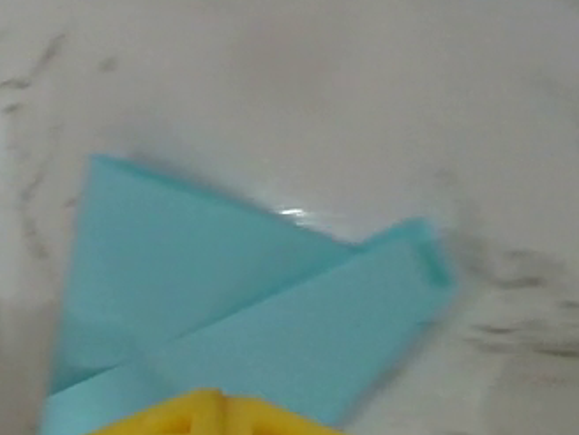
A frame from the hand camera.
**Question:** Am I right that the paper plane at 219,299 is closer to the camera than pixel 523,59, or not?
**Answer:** no

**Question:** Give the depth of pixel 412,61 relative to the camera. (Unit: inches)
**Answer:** around 4.8 in

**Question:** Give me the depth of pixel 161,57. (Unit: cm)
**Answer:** around 15.3 cm

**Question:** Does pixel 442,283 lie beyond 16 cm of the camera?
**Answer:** no

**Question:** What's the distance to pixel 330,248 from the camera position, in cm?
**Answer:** around 13.0 cm

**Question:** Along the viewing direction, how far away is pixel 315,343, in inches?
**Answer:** around 5.2 in

